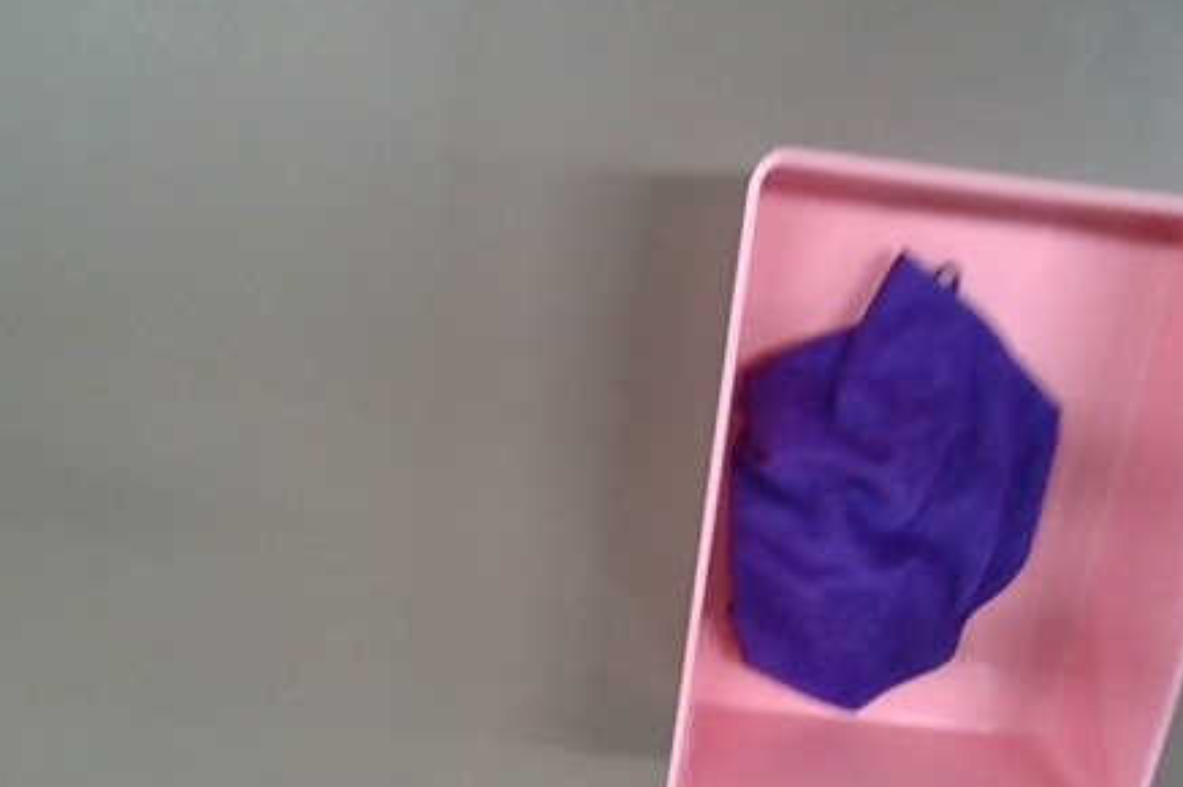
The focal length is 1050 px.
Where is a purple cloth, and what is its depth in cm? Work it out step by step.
Pixel: (896, 440)
Edge pixels: (730, 610), (1023, 372)
Apparent size = sqrt((1023 - 730)^2 + (610 - 372)^2) = 377 px
Real size ≈ 20.0 cm
Distance = focal length * real size / apparent size = 1050 * 20.0 / 377 = 55.7 cm
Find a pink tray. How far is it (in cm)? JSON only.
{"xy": [1151, 305], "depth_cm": 54.5}
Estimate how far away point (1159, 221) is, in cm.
51.9
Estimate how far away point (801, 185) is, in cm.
52.0
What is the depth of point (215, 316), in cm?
54.9
